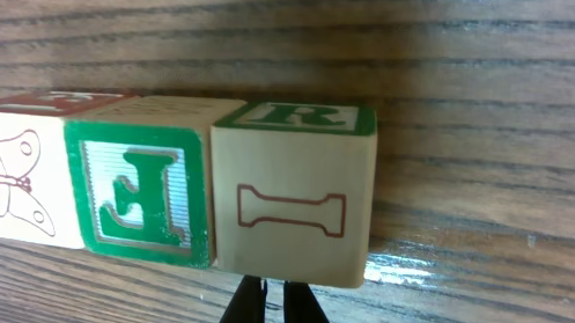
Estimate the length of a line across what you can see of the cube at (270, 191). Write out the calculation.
True span ≈ 2.9 cm
Edge pixels: (214, 189), (371, 197)
Span in the image = √((371 - 214)² + (197 - 189)²) = 157 px
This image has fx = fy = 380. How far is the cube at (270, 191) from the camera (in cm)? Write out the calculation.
Distance from the camera = focal length · true span / span in the image = 380 · 2.9 / 157 = 7.0 cm
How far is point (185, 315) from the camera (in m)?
0.122
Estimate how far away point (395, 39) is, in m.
0.084
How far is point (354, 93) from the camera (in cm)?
8.9
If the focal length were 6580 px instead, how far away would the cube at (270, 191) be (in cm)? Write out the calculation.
Distance from the camera = focal length · true span / span in the image = 6580 · 2.9 / 157 = 121.5 cm
